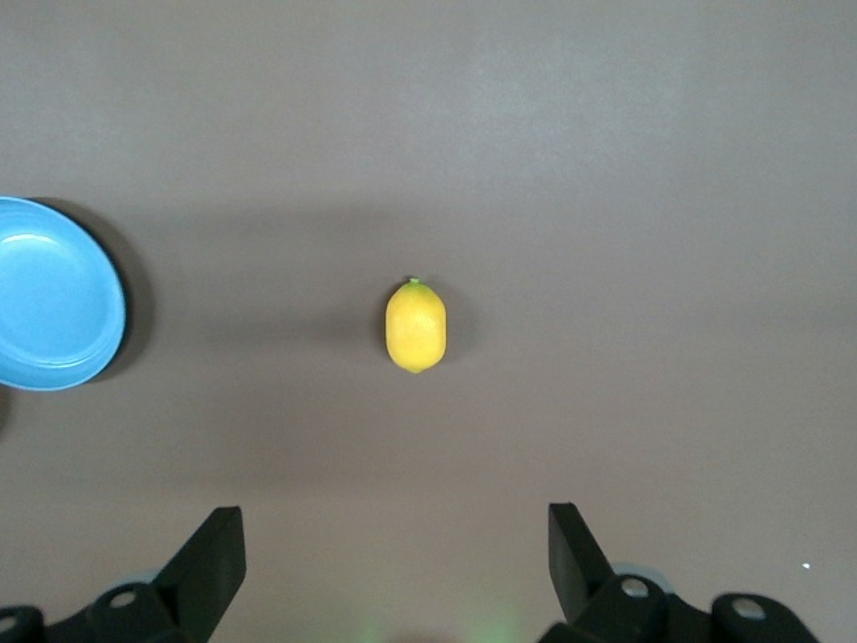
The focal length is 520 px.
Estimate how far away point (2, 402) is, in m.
0.572
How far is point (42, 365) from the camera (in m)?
0.544
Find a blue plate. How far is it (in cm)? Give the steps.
Location: (60, 288)
Endpoints: (62, 216), (62, 387)
Size in the image = 387 − 216 = 171 px
Real size ≈ 18.0 cm
Distance = focal length × real size / size in the image = 520 × 18.0 / 171 = 54.7 cm
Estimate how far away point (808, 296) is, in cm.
52.8
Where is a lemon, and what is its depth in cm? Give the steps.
Location: (415, 308)
Endpoints: (415, 279), (415, 373)
Size in the image = 373 − 279 = 94 px
Real size ≈ 9.2 cm
Distance = focal length × real size / size in the image = 520 × 9.2 / 94 = 50.9 cm
